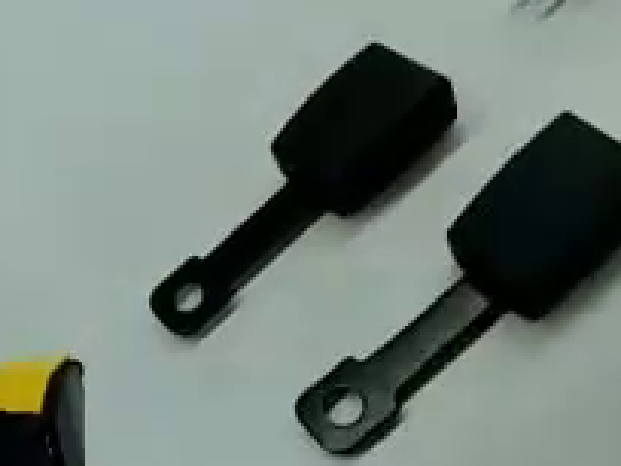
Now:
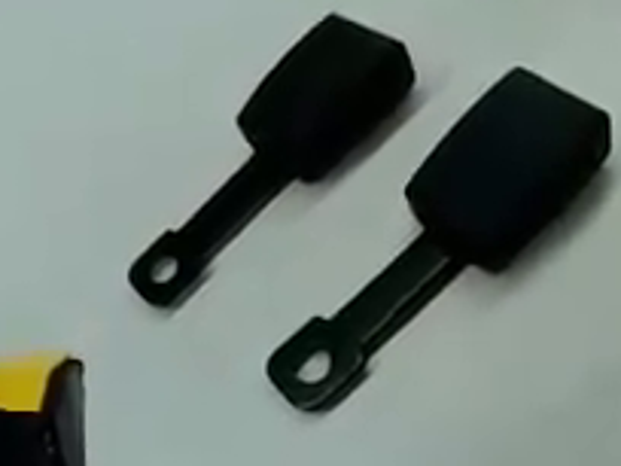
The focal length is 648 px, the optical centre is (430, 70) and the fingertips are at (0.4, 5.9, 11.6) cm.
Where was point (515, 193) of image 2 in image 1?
[559, 243]
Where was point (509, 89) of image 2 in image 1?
[557, 134]
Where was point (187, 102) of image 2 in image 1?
[214, 115]
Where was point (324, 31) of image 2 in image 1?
[365, 61]
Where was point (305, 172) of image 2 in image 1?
[340, 205]
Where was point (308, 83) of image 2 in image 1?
[347, 114]
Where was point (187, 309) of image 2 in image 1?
[211, 339]
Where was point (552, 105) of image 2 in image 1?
[600, 152]
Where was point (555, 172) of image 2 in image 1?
[600, 222]
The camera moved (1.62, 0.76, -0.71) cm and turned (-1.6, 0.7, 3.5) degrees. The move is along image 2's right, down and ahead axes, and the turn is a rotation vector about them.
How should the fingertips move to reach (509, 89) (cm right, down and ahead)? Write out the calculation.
Match in image 1: (557, 134)
Lens distortion: small
Corrected for the turn = (557, 134) rotated by (1.6, -0.7, -3.5) degrees = (552, 108)
Parallax in x = 552 - 509 = 43 px
Pixels from centre = 552 - 430 = 122 px
Depth = (focal length × move right - pixels from centre × move ahead) / parallax = (648 × 1.62 - 122 × (-0.71)) / 43 = (1049.76 - (-86.62)) / 43 = 1136.38 / 43 = 26.4 cm
Right of the camera = (x - centre x) × depth / focal length = (509 - 430) × 26.4 / 648 = 3.2 cm
Down from the camera = (y - centre y) × depth / focal length = (89 - 70) × 26.4 / 648 = 0.8 cm
From the fingertips = (right, down, depth) - fingertips = (3.2, 0.8, 26.4) - (0.4, 5.9, 11.6) = (2.8, -5.1, 14.8) cm
Between the fingers? no
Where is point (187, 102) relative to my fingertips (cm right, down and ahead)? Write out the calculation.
Match in image 1: (214, 115)
Lens distortion: too large to triangulate
Depth by eye ≈ 32.2 cm
Right of the camera ≈ -12.8 cm
Down from the camera ≈ 1.6 cm
From the fingertips = (right, down, depth) - fingertips = (-12.8, 1.6, 32.2) - (0.4, 5.9, 11.6) = (-13.2, -4.3, 20.6) cm
Between the fingers? no
